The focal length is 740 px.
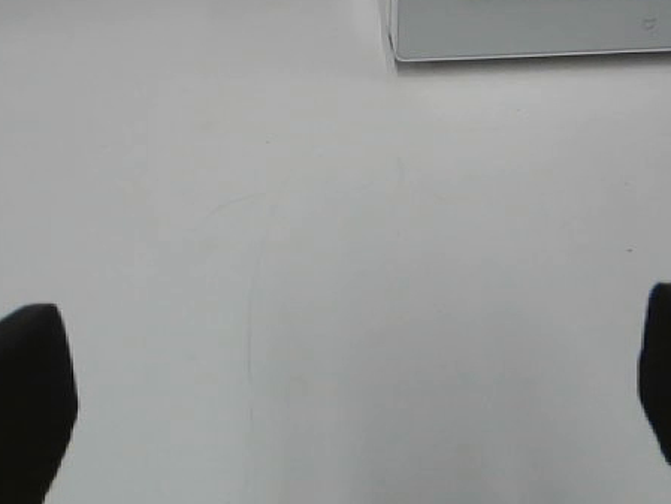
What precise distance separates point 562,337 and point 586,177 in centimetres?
12.3

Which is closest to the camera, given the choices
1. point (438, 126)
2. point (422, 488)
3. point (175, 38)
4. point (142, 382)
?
point (422, 488)

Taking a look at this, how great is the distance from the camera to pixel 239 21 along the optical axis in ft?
1.935

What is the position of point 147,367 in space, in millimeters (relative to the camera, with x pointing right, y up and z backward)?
(-102, -62, -413)

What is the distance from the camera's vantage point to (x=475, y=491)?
0.367 m

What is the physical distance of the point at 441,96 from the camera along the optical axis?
1.736ft

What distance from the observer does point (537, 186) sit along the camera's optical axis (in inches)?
18.74

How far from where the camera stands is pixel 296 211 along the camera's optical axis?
0.472 m

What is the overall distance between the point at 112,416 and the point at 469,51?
341 mm

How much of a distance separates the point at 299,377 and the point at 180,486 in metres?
0.079

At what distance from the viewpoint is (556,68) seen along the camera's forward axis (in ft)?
1.780

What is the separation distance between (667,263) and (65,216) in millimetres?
373

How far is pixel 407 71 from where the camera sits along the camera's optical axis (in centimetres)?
54.7

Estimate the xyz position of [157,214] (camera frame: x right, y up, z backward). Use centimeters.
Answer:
(-11.3, 2.4, -47.5)

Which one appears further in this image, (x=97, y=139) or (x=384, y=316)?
(x=97, y=139)

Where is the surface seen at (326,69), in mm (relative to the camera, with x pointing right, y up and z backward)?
(-7, 139, -551)

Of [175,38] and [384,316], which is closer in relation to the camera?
[384,316]

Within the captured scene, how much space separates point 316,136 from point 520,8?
16.9 cm

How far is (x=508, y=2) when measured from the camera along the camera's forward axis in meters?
0.496

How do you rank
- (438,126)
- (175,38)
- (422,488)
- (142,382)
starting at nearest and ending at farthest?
1. (422,488)
2. (142,382)
3. (438,126)
4. (175,38)

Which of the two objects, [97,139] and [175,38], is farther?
[175,38]

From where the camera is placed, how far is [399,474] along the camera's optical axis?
1.225ft

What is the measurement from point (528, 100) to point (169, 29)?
289 millimetres
